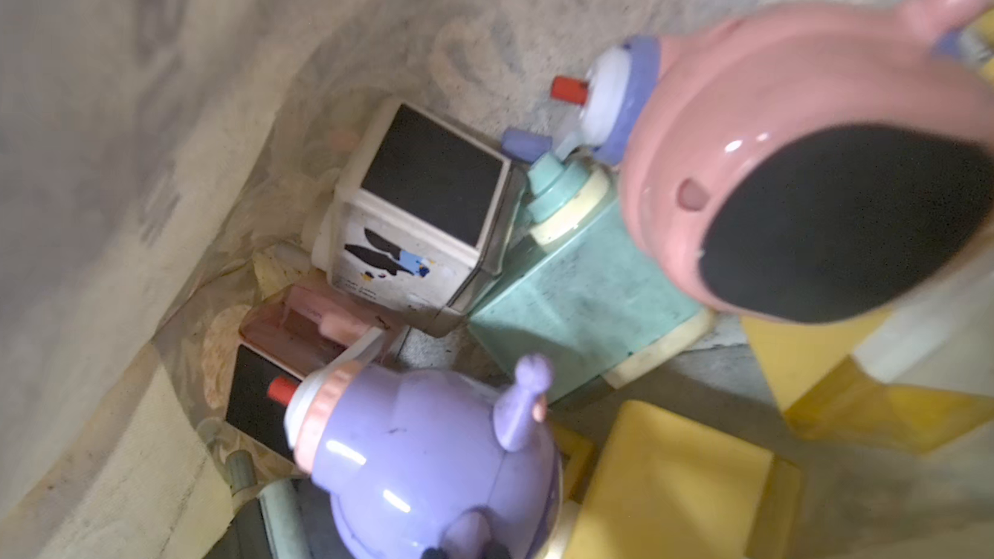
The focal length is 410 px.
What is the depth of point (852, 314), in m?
0.095
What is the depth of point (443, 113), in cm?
14.7
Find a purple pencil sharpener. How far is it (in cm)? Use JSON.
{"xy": [432, 458], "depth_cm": 10.1}
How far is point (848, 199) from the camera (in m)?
0.082
